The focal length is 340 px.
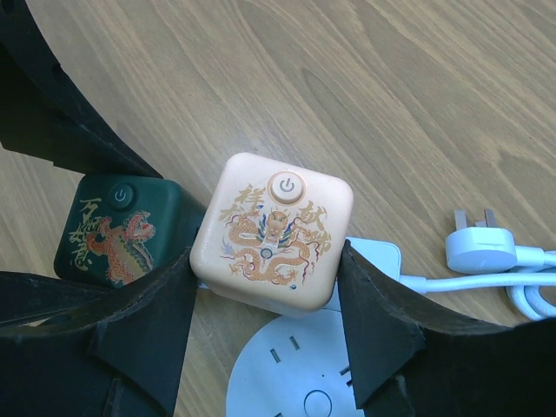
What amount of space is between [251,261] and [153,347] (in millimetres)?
46

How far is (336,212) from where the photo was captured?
13.5 cm

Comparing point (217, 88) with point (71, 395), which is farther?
point (217, 88)

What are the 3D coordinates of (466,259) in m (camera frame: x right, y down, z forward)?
(0.110, 0.028, 0.200)

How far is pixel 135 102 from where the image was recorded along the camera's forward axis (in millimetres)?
285

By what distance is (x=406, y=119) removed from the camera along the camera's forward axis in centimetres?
25.1

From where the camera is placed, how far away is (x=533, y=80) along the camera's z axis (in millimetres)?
246

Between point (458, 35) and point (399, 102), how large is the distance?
2.97 inches

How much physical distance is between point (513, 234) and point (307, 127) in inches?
6.18

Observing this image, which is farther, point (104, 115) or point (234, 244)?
point (104, 115)

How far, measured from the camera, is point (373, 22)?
0.906 feet

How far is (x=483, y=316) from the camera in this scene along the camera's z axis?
8.30 inches

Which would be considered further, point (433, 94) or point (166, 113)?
point (166, 113)

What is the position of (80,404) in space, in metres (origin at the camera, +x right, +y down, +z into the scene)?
(-0.038, 0.037, 0.065)

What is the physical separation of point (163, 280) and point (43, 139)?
4.13 inches

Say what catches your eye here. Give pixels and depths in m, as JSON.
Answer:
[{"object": "white three-pin plug", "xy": [479, 248], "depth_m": 0.191}, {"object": "round white power strip", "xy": [300, 378], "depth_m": 0.186}, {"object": "cream cube", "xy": [273, 229], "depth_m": 0.132}, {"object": "green cube", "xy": [112, 229], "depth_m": 0.162}]

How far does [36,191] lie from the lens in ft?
0.899

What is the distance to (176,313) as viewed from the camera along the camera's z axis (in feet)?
0.381
